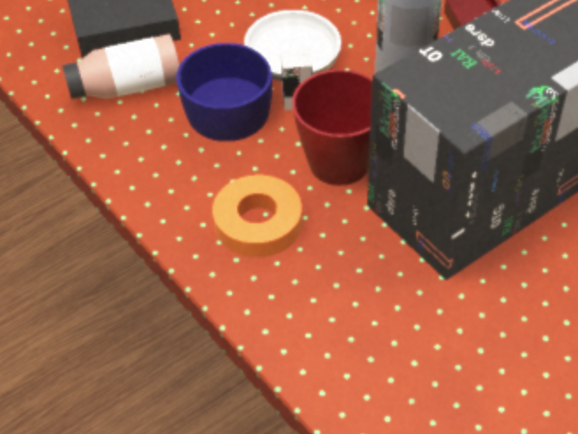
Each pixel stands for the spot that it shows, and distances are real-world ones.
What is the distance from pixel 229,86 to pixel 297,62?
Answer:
about 0.08 metres
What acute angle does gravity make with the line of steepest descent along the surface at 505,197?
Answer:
about 0 deg
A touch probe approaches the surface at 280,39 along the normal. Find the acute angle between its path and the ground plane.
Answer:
about 90 deg
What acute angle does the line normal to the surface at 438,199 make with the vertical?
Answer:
about 90 deg
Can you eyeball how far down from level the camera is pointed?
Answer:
about 50 deg
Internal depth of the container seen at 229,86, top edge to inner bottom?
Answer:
about 0.04 metres
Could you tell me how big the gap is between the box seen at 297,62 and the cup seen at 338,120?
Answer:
about 0.03 metres
